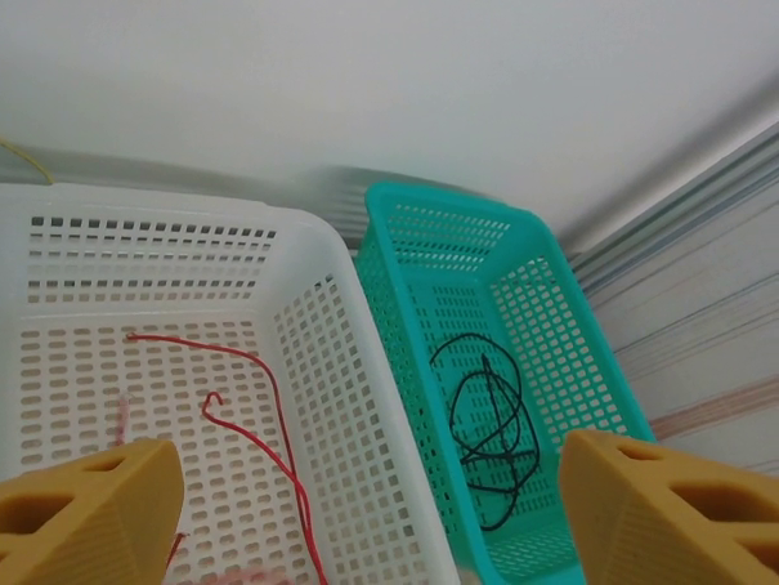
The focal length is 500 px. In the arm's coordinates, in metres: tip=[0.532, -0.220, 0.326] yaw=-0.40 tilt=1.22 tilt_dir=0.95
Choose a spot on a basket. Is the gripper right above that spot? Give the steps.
Basket: pixel (322, 340)
Where the gripper would land: below the picture
Gap right in the picture: about 0.093 m
Gap up in the picture: about 0.179 m
Picture right, in the arm's axes = (cos(yaw), sin(yaw)) = (cos(-0.40), sin(-0.40)) = (0.921, -0.389)
Picture up, in the arm's axes = (-sin(yaw), cos(yaw)) = (0.389, 0.921)
Move = gap right * picture right + gap up * picture up = 0.093 * (0.921, -0.389) + 0.179 * (0.389, 0.921) = (0.155, 0.129) m
New position = tip + move = (0.532, -0.220) + (0.155, 0.129) = (0.687, -0.091) m
Length of the move = sqrt(0.155^2 + 0.129^2) = 0.202 m
Lined up (within 0.02 m)? 0.202 >= 0.02, so no
